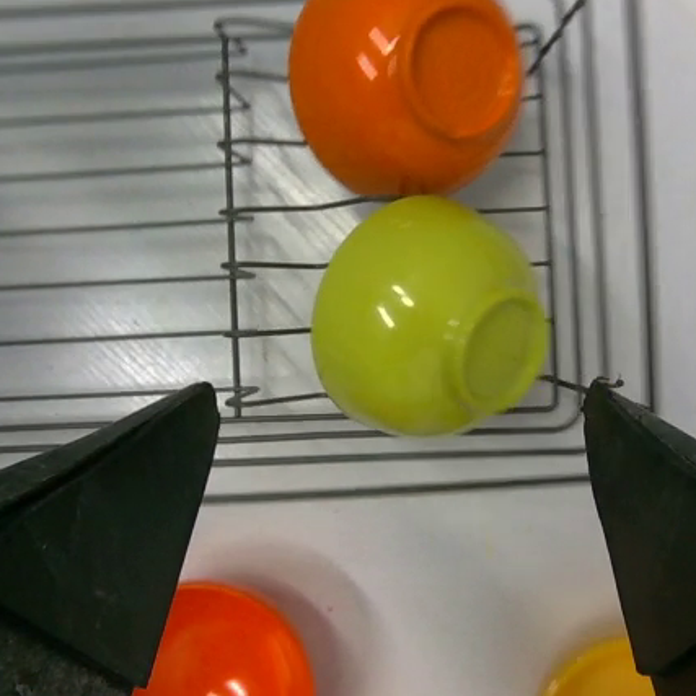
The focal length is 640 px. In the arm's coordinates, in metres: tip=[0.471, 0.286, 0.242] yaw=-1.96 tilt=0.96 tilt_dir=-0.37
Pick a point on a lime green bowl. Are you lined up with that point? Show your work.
Lime green bowl: at (431, 328)
Where the gripper would land if lowered vertically: (415, 391)
Error right in the picture ~ 0.007 m
Error up in the picture ~ 0.023 m
Picture right, in the arm's axes = (cos(yaw), sin(yaw)) = (cos(-1.96), sin(-1.96)) = (-0.379, -0.925)
Picture up, in the arm's axes = (-sin(yaw), cos(yaw)) = (0.925, -0.379)
Move = error right * picture right + error up * picture up = 0.007 * (-0.379, -0.925) + 0.023 * (0.925, -0.379) = (0.019, -0.015) m
New position = tip + move = (0.471, 0.286) + (0.019, -0.015) = (0.490, 0.271) m
Length of the move = sqrt(0.019**2 + (-0.015)**2) = 0.024 m
Lined up (within 0.02 m)? 0.024 >= 0.02, so no
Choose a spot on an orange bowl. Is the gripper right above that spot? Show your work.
Orange bowl: at (405, 67)
Where the gripper would land if lowered vertically: (415, 391)
Error right in the picture ~ -0.004 m
Error up in the picture ~ 0.126 m
Picture right, in the arm's axes = (cos(yaw), sin(yaw)) = (cos(-1.96), sin(-1.96)) = (-0.379, -0.925)
Picture up, in the arm's axes = (-sin(yaw), cos(yaw)) = (0.925, -0.379)
Move = error right * picture right + error up * picture up = -0.004 * (-0.379, -0.925) + 0.126 * (0.925, -0.379) = (0.118, -0.044) m
New position = tip + move = (0.471, 0.286) + (0.118, -0.044) = (0.589, 0.242) m
Length of the move = sqrt(0.118**2 + (-0.044)**2) = 0.126 m
Lined up (within 0.02 m)? 0.126 >= 0.02, so no
